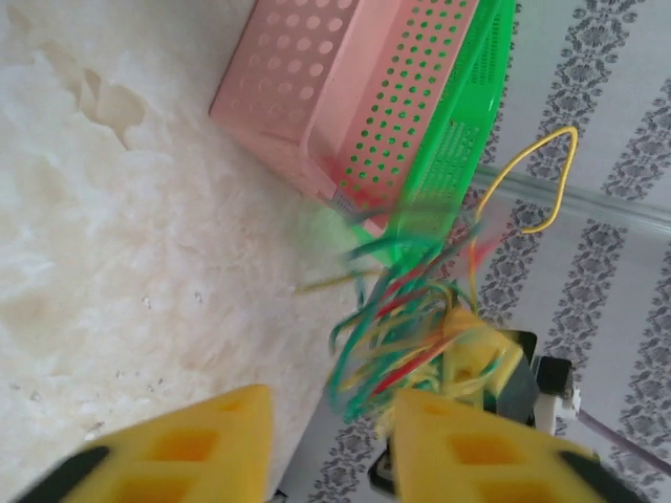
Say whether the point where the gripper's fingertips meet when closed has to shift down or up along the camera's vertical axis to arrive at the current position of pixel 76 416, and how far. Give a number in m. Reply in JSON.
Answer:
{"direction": "down", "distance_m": 0.069}

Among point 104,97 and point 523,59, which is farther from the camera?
point 523,59

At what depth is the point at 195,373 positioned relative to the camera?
14.17 inches

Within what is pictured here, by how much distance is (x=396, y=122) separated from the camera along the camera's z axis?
433 mm

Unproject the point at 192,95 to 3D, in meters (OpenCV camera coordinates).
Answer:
(-0.085, -0.100, 0.257)

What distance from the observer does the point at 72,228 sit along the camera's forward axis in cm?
21.8

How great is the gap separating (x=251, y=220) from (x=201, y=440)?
11.57 inches

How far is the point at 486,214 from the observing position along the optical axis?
2.801 ft

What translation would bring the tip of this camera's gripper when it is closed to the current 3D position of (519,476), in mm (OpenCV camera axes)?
(27, -2, -35)

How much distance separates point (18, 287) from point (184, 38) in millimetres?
162

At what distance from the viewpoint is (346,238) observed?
22.06 inches

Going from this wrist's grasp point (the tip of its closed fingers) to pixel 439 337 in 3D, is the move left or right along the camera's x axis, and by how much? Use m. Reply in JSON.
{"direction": "right", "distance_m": 0.048}

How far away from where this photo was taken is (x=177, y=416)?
0.07 m

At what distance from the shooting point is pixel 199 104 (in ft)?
0.87

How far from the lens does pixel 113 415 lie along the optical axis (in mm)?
291

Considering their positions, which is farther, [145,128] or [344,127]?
[344,127]

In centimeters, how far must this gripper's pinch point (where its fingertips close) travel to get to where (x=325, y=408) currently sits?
72.4

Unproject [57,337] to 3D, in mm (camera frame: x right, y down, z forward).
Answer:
(-154, 47, 232)

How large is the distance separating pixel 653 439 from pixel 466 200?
20.31 inches

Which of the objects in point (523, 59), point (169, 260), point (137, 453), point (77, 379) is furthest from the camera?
point (523, 59)

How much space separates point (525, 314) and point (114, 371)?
0.70m

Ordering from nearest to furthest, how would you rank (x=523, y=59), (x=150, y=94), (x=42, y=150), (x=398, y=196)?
(x=42, y=150) → (x=150, y=94) → (x=398, y=196) → (x=523, y=59)

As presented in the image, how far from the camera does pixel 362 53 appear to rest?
420 millimetres

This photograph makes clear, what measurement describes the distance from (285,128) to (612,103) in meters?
0.60

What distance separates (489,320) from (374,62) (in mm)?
524

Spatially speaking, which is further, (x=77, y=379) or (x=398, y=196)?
(x=398, y=196)

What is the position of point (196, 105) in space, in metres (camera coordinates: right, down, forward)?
(-0.084, -0.095, 0.262)
